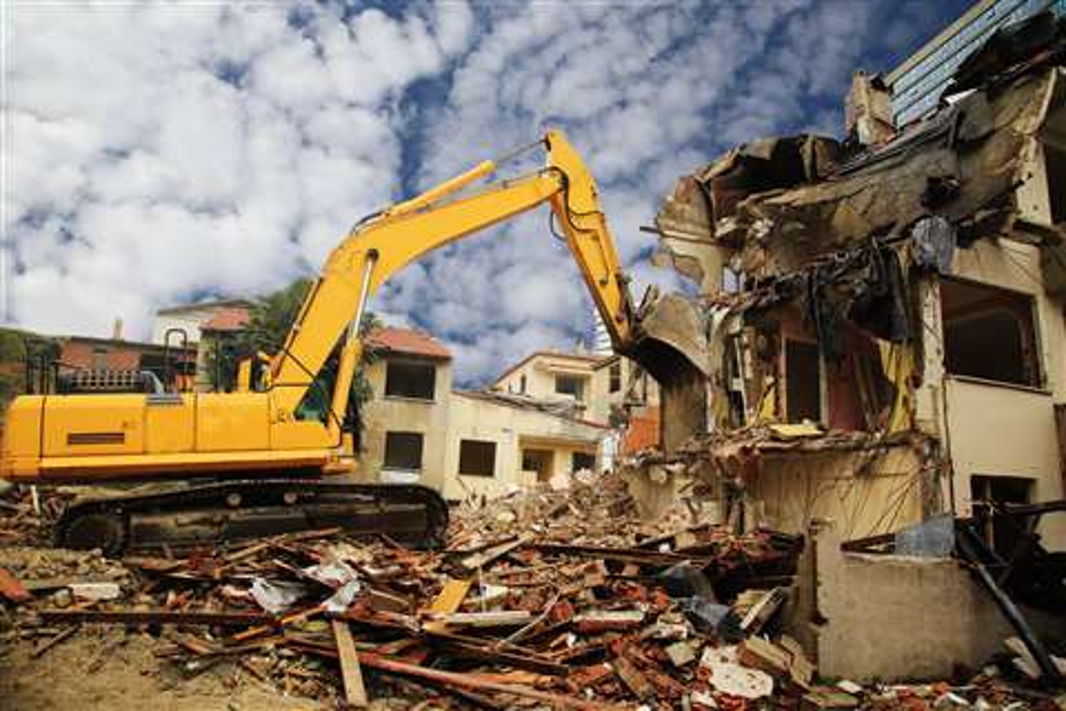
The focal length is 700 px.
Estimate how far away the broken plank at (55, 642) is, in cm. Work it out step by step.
Edges: (31, 656), (80, 625)
True span ≈ 46.9 cm
Span in the image = √((80 - 31)² + (656 - 625)²) = 58 px
Distance from the camera = focal length × true span / span in the image = 700 × 46.9 / 58 = 566.0 cm
